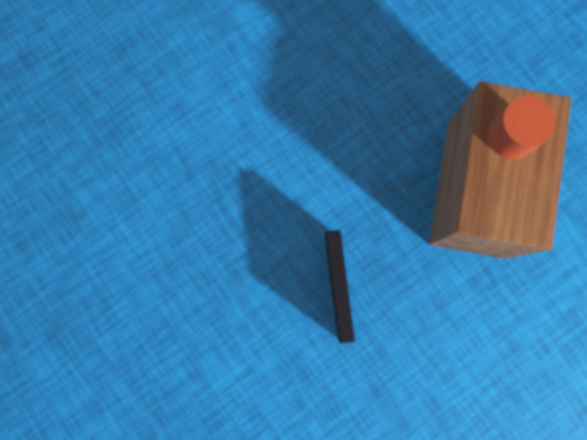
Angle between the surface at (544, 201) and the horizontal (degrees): 0
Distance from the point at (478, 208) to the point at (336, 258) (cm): 7.5
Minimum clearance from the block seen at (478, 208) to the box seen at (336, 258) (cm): 4.9
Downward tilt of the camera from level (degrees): 83
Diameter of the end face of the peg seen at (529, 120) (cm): 2.1
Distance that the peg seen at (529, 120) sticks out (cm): 2.7
